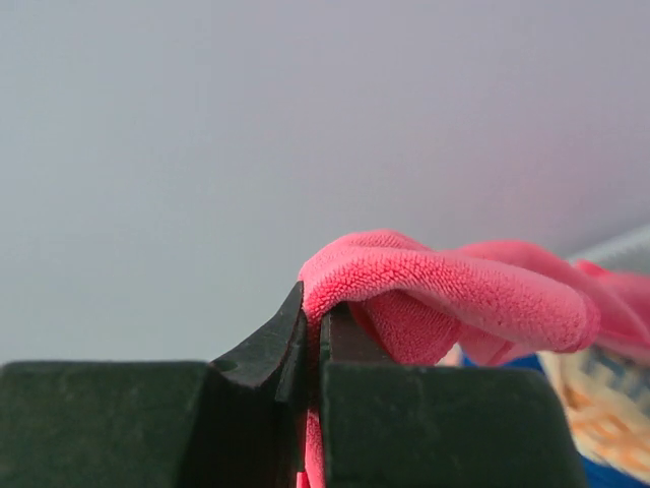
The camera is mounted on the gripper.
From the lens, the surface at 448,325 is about 0.14 m away.
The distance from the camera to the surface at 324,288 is 0.12 m.
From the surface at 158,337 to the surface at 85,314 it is 0.10 m.
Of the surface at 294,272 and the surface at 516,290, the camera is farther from the surface at 294,272.
